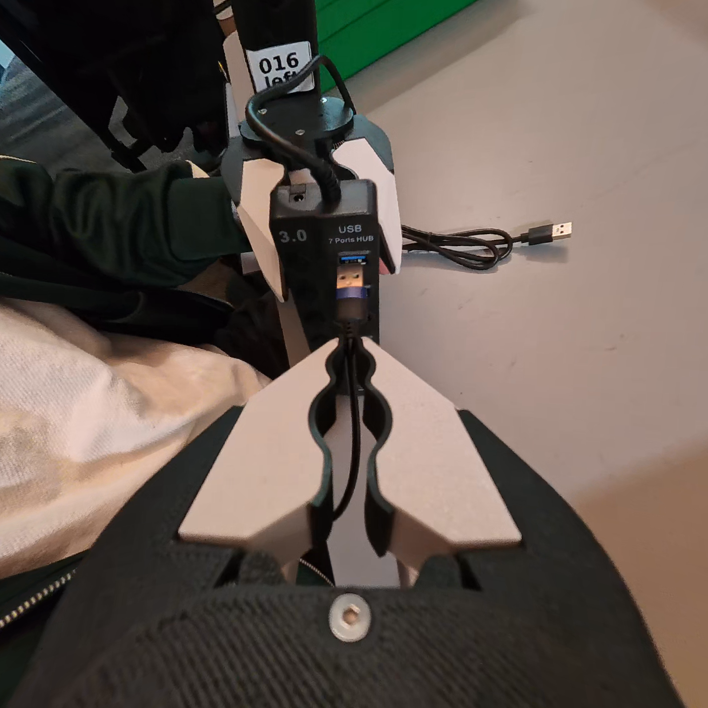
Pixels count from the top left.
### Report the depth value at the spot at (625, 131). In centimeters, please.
32.2 cm

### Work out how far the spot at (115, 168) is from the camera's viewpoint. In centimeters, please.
198.9 cm

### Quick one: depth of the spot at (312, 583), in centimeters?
28.2 cm

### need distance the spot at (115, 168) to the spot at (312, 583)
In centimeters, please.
243.2 cm

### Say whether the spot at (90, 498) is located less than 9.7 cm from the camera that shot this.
no

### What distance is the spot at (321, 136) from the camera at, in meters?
0.222 m

